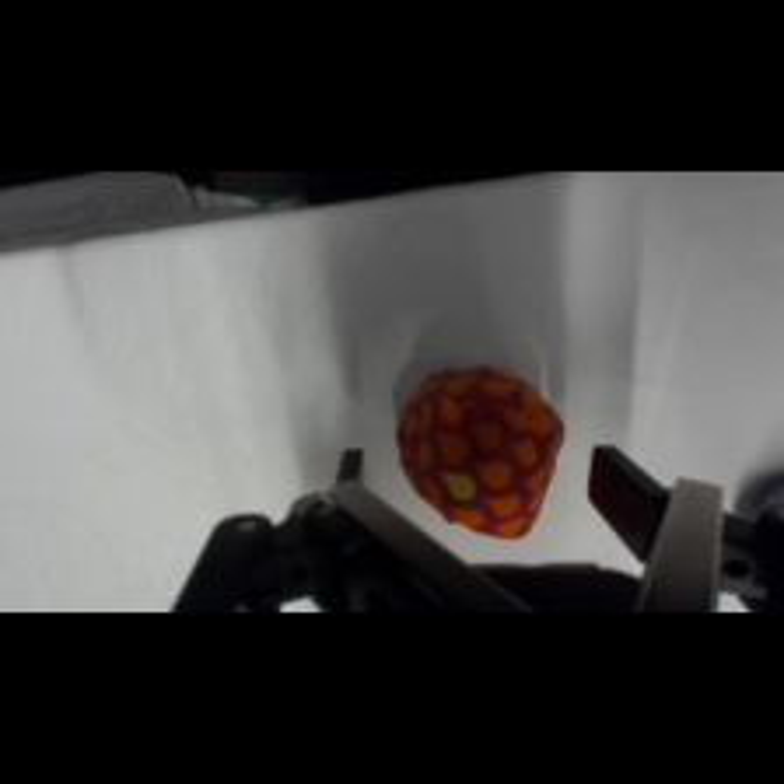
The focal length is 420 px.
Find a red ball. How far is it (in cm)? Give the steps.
Location: (481, 449)
Edge pixels: (400, 418), (551, 473)
Size in the image = sqrt((551 - 400)^2 + (473 - 418)^2) = 161 px
True size ≈ 6.0 cm
Depth = focal length * true size / size in the image = 420 * 6.0 / 161 = 15.7 cm
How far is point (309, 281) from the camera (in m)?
0.180
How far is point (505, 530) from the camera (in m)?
0.158
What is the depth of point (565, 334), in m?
0.182
